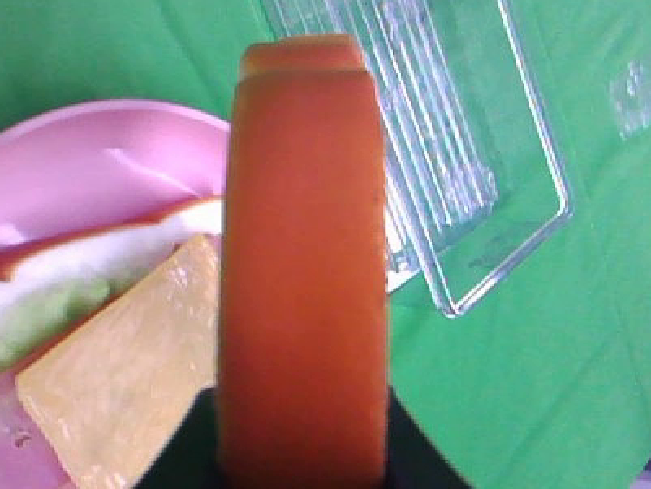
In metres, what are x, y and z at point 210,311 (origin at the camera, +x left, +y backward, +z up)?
(0.044, -0.301, -0.025)

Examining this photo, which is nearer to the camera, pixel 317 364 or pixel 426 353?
pixel 317 364

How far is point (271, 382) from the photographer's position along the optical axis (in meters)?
0.089

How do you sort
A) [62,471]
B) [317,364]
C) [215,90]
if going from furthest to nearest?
[215,90] > [62,471] > [317,364]

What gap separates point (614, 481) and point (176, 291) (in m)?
0.408

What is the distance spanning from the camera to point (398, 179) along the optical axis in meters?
0.370

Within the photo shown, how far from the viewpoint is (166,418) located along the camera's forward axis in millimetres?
286

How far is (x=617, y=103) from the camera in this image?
2.048 ft

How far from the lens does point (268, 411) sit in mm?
89

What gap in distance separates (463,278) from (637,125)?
30.8 centimetres

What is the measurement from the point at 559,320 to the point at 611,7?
25.7 centimetres

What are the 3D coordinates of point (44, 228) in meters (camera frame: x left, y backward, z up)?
(0.100, -0.282, 0.006)

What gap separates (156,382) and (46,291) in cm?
5.0

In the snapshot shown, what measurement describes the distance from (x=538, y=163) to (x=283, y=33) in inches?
6.86

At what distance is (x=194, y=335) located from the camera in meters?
0.294

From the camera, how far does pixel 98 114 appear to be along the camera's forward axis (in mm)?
279

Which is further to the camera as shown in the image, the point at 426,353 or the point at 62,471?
the point at 426,353

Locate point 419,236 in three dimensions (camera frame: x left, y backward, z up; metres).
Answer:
(-0.043, -0.371, 0.004)

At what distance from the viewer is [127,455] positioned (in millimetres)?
274

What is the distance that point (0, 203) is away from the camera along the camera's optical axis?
0.886 ft

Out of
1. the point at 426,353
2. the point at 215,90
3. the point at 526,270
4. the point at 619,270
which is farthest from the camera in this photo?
the point at 619,270

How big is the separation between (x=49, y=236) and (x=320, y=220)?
0.215m
